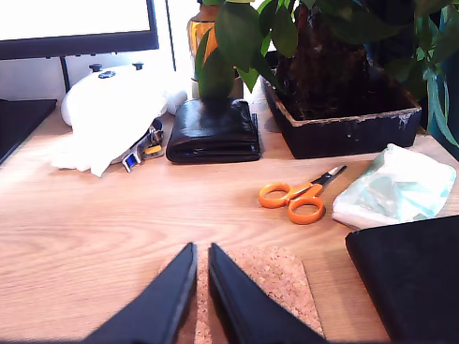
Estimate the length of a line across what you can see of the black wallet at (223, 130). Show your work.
Physical size: about 9.0 cm
Opposite edges: (171, 132), (258, 129)
Size in pixels = sqrt((258 - 171)^2 + (132 - 129)^2) = 87 px
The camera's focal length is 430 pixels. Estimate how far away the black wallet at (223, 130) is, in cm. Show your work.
Distance = focal length * physical size / size in pixels = 430 * 9.0 / 87 = 44.5 cm
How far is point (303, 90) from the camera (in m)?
0.458
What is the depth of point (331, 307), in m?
0.261
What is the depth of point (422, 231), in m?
0.274
